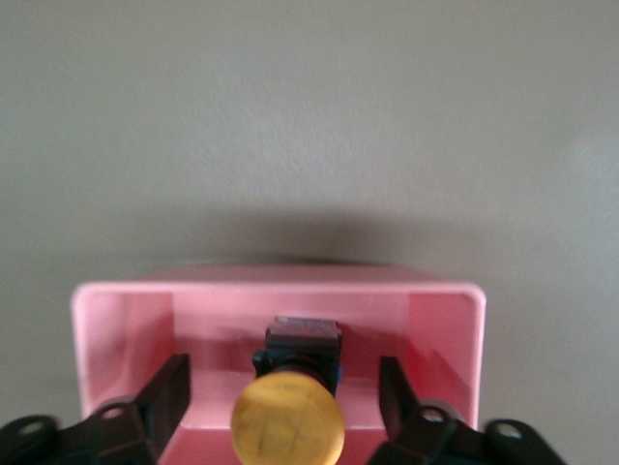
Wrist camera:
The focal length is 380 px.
Between the surface at column 515, row 195 and the yellow button near column 287, row 421, which is further from where the shot was taken? Answer in a sentence. Of the yellow button near column 287, row 421 and the surface at column 515, row 195, the camera is farther from the surface at column 515, row 195.
Between the surface at column 141, row 260 and the surface at column 385, row 398, which is further from where the shot was taken? Answer in a sentence. Of the surface at column 385, row 398 and the surface at column 141, row 260, the camera is farther from the surface at column 141, row 260.
Between the surface at column 109, row 345 and the surface at column 67, row 335, which is further from where the shot was taken? Answer in a sentence. Of the surface at column 67, row 335 and the surface at column 109, row 345, the camera is farther from the surface at column 67, row 335.
Are the camera and the surface at column 190, row 201 separated by more than 30 centimeters? Nope
